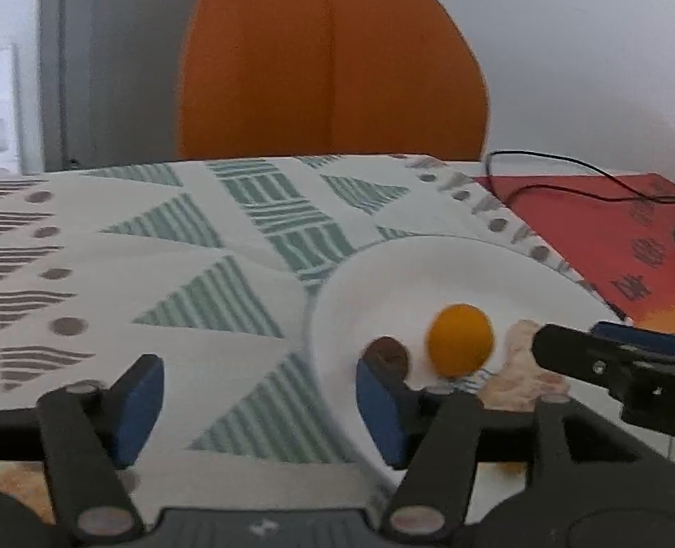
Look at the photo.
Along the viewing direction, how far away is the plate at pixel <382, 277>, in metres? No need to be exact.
0.30 m
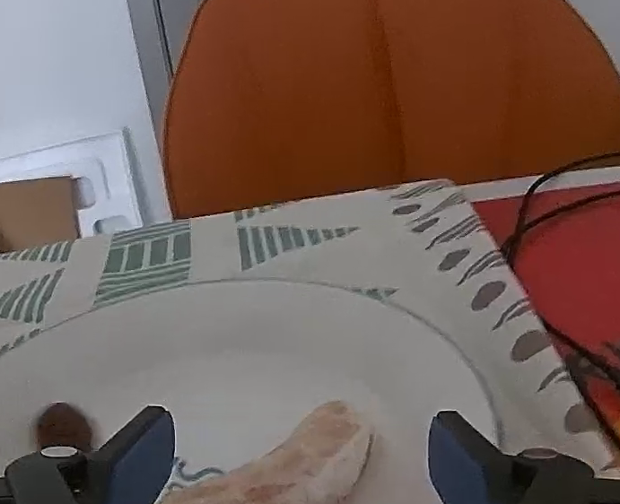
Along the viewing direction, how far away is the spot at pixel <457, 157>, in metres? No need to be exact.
0.70 m
